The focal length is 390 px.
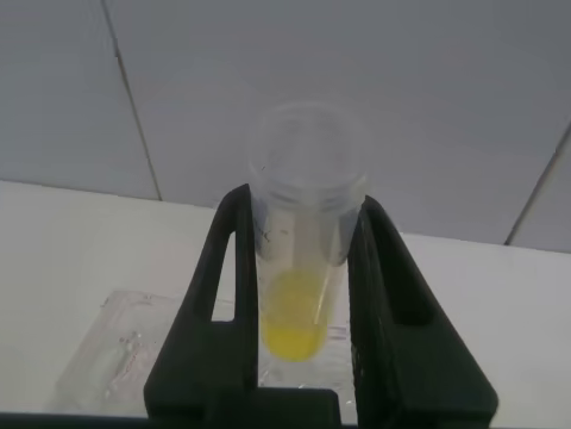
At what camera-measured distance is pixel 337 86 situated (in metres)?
0.334

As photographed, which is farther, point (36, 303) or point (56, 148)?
point (56, 148)

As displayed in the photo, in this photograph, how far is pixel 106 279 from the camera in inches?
15.08

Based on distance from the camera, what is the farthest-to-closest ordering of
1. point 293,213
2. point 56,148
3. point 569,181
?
point 56,148 > point 569,181 > point 293,213

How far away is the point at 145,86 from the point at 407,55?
23.9 cm

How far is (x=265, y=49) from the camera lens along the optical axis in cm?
32.4

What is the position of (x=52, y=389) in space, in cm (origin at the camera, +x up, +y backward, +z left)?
(-14.2, -30.1, 18.9)

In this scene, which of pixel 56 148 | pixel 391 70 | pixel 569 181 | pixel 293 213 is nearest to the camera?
pixel 293 213

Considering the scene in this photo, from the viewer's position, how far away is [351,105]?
13.52 inches

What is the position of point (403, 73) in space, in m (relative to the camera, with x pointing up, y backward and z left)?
(0.114, -0.317, -0.095)

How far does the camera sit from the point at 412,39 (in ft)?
0.981

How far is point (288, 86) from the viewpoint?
1.123 feet

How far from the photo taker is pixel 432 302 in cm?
8.4

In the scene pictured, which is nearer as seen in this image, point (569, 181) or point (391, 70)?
point (391, 70)

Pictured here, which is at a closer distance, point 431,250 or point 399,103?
point 399,103

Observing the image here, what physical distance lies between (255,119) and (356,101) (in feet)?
0.314

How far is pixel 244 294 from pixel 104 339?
303 mm

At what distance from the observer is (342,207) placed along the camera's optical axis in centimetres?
10.4

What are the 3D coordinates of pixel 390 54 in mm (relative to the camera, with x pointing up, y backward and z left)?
(126, -309, -83)

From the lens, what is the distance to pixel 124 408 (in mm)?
287

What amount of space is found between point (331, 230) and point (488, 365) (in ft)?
0.926

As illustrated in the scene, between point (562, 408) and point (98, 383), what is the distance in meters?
0.358

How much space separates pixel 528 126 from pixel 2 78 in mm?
511
